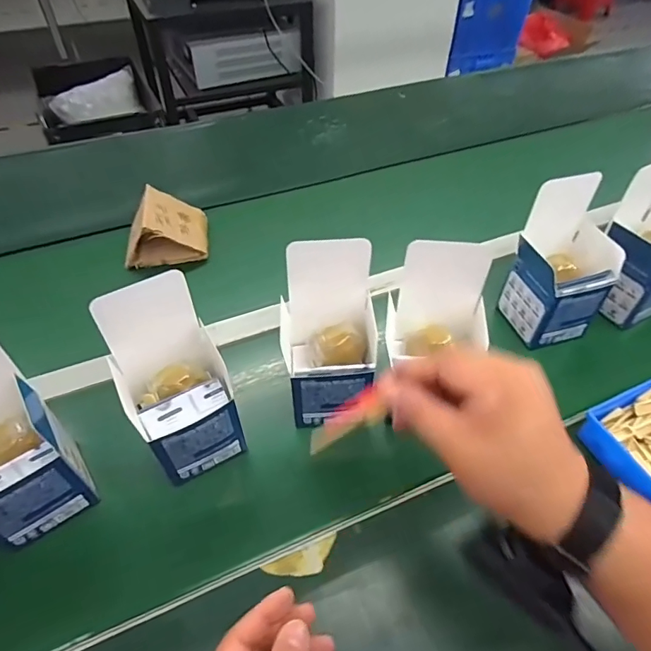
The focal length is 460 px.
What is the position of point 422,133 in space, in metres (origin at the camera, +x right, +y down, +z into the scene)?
(0.232, -0.459, 1.103)

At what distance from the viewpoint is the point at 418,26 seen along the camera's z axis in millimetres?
2136

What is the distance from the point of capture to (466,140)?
114.1 cm

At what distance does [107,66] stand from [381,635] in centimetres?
254.1

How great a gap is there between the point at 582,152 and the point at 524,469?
3.733ft

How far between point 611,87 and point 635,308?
907 millimetres

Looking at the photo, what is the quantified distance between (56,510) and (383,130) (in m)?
0.943

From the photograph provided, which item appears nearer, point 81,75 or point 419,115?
point 419,115

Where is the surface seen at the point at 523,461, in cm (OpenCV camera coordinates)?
(11.4, 7.8, 26.4)

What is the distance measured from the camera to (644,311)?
1.902 feet

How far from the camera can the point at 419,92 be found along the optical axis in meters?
1.063

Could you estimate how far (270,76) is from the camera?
1.994 metres

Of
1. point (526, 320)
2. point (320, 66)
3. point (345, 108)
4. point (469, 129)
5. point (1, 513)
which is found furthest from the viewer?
point (320, 66)

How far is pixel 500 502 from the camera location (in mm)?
270

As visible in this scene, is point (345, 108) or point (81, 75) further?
point (81, 75)

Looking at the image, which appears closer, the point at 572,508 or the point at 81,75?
the point at 572,508

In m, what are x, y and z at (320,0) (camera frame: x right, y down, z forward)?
(-0.021, -1.316, 1.865)

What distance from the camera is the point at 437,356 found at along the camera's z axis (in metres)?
0.283

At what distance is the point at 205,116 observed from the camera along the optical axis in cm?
258.1

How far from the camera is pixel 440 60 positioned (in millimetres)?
2199

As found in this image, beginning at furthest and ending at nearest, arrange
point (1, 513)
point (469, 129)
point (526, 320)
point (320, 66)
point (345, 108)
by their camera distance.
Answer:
1. point (320, 66)
2. point (469, 129)
3. point (345, 108)
4. point (526, 320)
5. point (1, 513)

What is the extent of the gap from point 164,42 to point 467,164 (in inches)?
57.86

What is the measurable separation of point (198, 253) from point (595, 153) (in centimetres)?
100.8
